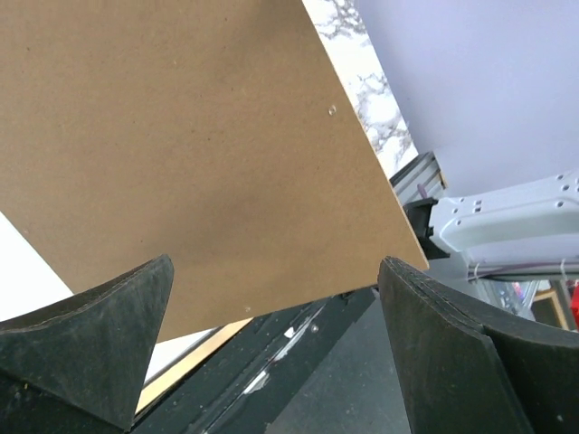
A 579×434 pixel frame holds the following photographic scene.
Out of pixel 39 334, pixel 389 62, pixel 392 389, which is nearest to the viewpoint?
pixel 39 334

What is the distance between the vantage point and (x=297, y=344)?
49.0 cm

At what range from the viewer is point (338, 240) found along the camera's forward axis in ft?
0.74

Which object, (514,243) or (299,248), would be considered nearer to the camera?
(299,248)

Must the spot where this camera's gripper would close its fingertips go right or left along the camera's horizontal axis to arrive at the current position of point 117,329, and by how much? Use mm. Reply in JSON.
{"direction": "left", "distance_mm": 43}

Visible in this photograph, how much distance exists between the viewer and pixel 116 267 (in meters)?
0.30

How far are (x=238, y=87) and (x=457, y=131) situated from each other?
0.65 m

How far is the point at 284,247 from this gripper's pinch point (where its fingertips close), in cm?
8.9

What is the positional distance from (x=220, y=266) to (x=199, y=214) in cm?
4.4

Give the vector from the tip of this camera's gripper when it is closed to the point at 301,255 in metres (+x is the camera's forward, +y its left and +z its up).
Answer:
(0.089, -0.013, -0.004)

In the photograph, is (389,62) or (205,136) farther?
(389,62)

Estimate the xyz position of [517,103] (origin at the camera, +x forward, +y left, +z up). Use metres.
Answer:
(0.627, -0.404, 0.211)

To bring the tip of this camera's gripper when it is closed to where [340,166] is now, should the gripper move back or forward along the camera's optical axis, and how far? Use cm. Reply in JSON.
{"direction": "forward", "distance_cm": 5.0}

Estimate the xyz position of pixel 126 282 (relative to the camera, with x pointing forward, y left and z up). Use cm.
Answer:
(10.8, 5.1, -1.9)

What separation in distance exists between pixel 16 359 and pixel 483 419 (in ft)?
0.30

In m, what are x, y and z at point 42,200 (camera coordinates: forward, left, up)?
(0.280, 0.199, 0.017)

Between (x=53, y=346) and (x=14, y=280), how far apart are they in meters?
0.31

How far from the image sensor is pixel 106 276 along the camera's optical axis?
307 mm

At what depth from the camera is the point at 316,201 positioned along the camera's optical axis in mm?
214

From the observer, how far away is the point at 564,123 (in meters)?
0.60

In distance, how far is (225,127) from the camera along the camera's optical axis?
206 millimetres

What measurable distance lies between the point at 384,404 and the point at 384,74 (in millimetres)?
620

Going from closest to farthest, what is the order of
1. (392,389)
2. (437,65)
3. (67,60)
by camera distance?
(67,60) → (392,389) → (437,65)

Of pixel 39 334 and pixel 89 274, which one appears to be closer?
pixel 39 334

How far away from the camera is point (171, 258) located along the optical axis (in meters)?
0.27

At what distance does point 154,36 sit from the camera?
0.19 metres

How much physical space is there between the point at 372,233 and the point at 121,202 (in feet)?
0.59
